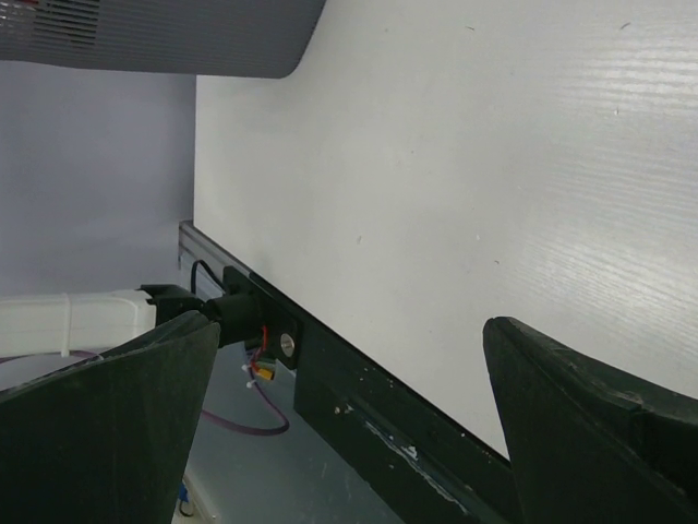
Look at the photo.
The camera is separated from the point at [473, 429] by 380 mm.
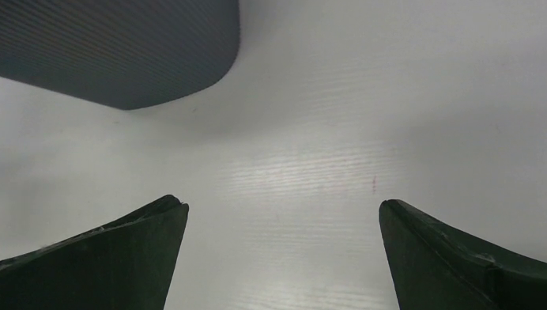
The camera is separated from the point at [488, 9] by 284 mm.
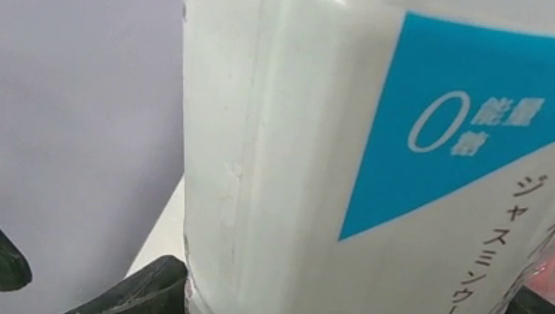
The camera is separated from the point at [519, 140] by 63 mm.
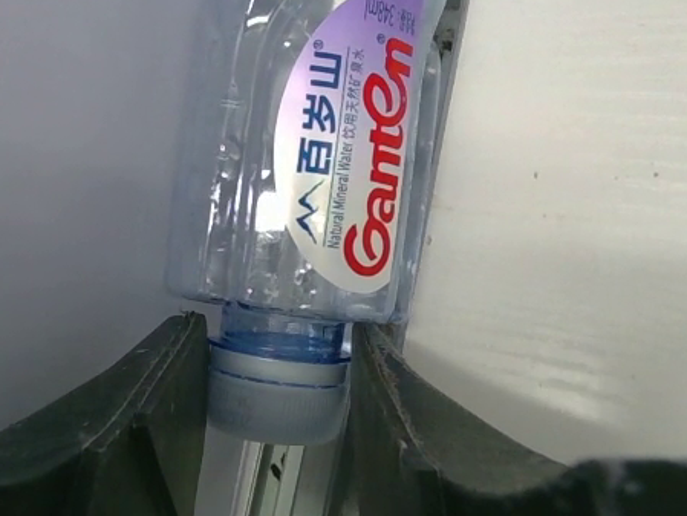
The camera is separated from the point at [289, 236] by 129 mm.
